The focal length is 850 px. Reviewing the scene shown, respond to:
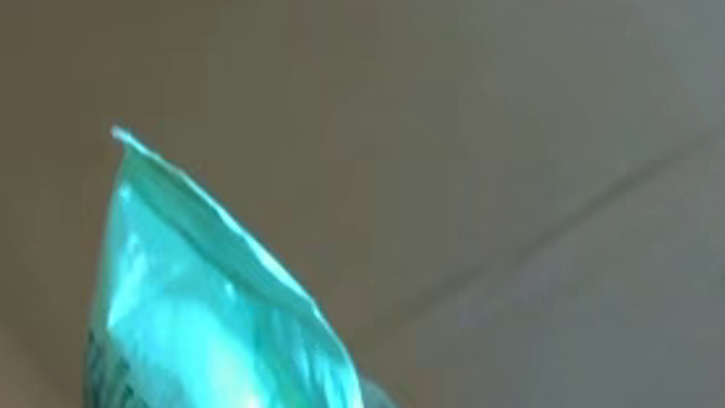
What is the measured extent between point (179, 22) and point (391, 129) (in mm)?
85

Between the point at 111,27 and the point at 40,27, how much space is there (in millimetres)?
28

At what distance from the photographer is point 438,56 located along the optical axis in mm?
295

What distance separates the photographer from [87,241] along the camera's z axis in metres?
0.320

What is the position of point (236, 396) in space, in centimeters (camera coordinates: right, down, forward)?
(-1.2, 1.9, 8.1)

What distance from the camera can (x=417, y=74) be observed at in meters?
0.297

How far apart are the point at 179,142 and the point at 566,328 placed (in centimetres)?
15.3

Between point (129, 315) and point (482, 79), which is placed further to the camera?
point (482, 79)

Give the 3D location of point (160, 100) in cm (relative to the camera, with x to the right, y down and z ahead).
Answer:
(-7.4, -3.8, 31.0)

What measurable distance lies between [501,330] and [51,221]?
6.88 inches

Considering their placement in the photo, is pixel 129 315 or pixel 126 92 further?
pixel 126 92

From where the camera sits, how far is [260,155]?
30.8 cm

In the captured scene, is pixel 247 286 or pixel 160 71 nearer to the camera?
pixel 247 286

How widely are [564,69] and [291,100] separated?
0.301 ft

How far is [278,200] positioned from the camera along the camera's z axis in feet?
1.012

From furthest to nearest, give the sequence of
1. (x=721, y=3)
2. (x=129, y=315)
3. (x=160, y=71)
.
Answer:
(x=160, y=71) → (x=721, y=3) → (x=129, y=315)

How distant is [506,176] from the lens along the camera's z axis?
0.975ft

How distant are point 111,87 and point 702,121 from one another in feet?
0.668

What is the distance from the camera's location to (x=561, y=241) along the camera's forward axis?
29.7 centimetres

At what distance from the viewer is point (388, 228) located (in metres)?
0.305

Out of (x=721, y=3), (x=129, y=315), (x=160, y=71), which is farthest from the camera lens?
(x=160, y=71)

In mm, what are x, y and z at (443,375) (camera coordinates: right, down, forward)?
(29, 63, 309)

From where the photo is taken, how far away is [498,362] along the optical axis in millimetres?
305
